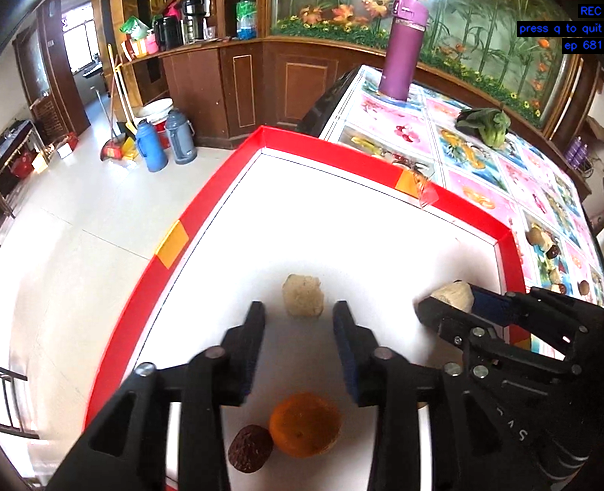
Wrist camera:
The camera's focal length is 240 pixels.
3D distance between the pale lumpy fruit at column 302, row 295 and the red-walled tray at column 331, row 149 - 124 mm.
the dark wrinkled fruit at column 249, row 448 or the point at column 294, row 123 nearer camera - The dark wrinkled fruit at column 249, row 448.
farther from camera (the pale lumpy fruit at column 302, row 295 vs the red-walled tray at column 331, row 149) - The red-walled tray.
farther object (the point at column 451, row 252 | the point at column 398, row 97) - The point at column 398, row 97.
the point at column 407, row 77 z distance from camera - 334 mm.
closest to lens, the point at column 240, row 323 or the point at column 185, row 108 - The point at column 240, row 323.
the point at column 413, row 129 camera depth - 301 mm.
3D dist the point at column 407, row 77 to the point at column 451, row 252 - 369 mm.
